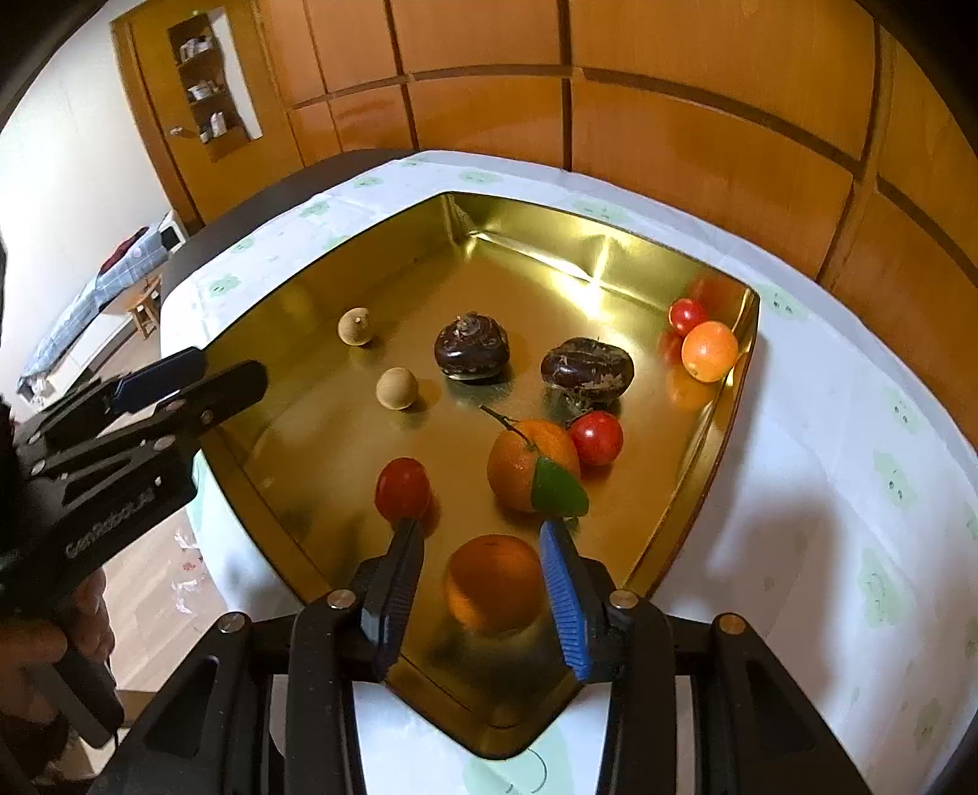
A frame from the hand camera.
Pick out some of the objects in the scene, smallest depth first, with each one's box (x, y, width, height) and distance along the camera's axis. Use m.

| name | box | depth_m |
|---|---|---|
| orange tangerine | [444, 534, 101, 101] | 0.123 |
| orange tangerine | [487, 420, 93, 93] | 0.154 |
| red cherry tomato | [374, 457, 57, 66] | 0.164 |
| red cherry tomato | [568, 411, 55, 56] | 0.168 |
| dark brown water chestnut | [541, 337, 93, 70] | 0.171 |
| beige longan | [375, 367, 43, 43] | 0.203 |
| dark brown water chestnut | [434, 312, 76, 68] | 0.204 |
| red cherry tomato | [668, 298, 41, 38] | 0.213 |
| gold metal tray | [204, 193, 555, 565] | 0.234 |
| beige longan | [337, 307, 36, 39] | 0.236 |

